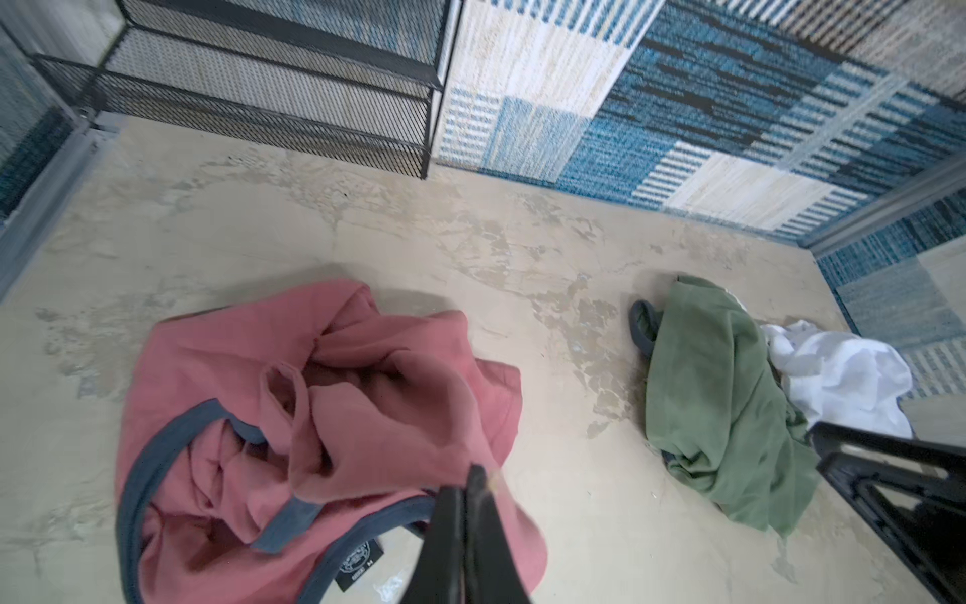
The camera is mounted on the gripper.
Looking through the camera, the cloth at (719, 413) is about 36.7 cm away.
From the image, the width of the cloth at (719, 413) is estimated at 15.8 cm.
